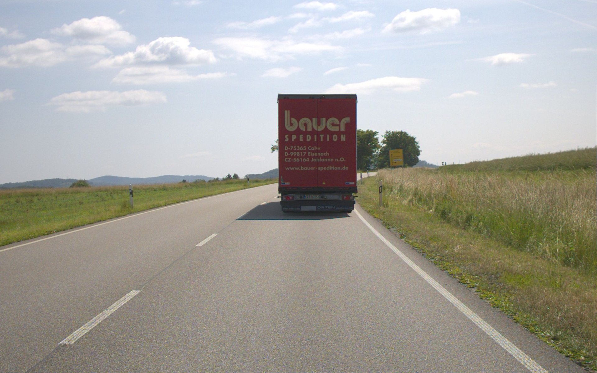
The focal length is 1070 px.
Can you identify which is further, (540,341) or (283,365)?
(540,341)

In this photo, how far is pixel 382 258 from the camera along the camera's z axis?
18732 millimetres

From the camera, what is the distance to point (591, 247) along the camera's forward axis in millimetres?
16451

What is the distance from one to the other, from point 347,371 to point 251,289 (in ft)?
18.8

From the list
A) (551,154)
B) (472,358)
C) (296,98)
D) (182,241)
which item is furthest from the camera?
(551,154)

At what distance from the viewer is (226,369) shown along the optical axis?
824cm

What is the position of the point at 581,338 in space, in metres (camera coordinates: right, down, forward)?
(2.63, 1.43, 9.86)

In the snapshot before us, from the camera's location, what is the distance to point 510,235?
2222 cm

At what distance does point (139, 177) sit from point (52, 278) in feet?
82.3

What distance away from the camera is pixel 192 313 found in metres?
11.5

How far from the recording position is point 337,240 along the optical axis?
23.4 m

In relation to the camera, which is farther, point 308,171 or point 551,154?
point 551,154

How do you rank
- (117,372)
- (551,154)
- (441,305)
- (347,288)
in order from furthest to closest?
1. (551,154)
2. (347,288)
3. (441,305)
4. (117,372)

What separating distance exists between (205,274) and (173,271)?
713 mm

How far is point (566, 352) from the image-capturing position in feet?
30.0

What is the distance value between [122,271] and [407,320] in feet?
21.3

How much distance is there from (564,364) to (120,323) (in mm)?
4420

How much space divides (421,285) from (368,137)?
62.9ft

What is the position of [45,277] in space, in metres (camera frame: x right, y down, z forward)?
(-3.68, 1.38, 15.62)

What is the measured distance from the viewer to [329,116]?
33.6 meters

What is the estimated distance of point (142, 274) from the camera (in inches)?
614

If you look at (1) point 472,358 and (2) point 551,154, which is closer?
(1) point 472,358

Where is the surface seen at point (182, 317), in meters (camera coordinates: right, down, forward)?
(-1.17, 1.39, 11.00)
